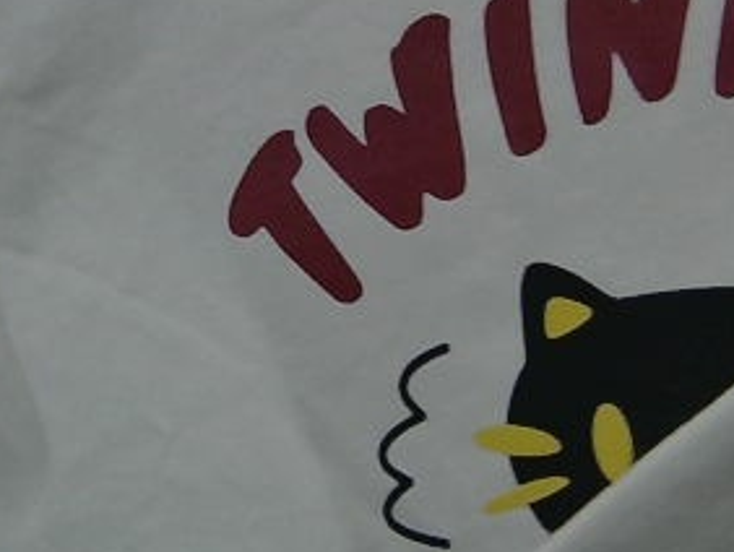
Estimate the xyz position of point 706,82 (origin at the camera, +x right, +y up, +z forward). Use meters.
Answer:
(0.081, 0.047, 0.292)

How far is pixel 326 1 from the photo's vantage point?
0.321 m

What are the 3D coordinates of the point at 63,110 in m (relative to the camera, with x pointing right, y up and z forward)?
(-0.090, 0.049, 0.350)

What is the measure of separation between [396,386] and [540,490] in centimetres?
4.4

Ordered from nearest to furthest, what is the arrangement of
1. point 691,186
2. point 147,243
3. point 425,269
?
point 691,186 < point 425,269 < point 147,243

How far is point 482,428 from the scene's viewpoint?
318 millimetres

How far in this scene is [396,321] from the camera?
322 millimetres

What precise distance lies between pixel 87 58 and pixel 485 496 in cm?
16.6

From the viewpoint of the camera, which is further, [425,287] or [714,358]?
[425,287]

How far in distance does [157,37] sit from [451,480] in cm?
14.7

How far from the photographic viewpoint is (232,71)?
0.331m

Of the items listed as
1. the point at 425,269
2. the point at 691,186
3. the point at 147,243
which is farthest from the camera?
the point at 147,243

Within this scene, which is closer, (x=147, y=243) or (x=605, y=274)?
(x=605, y=274)

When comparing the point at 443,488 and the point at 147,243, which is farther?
the point at 147,243

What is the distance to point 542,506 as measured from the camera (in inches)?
12.40

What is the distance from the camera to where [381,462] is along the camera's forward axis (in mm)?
328

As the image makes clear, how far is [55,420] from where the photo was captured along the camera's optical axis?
360 millimetres

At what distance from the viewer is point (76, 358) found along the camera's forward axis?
35.5 centimetres

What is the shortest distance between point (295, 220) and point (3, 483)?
125 millimetres

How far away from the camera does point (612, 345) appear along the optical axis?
30.6 cm

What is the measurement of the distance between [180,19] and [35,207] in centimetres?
7.4

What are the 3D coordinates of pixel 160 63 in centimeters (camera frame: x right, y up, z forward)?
(-5.9, 6.1, 33.9)

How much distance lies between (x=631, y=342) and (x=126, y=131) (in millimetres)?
151
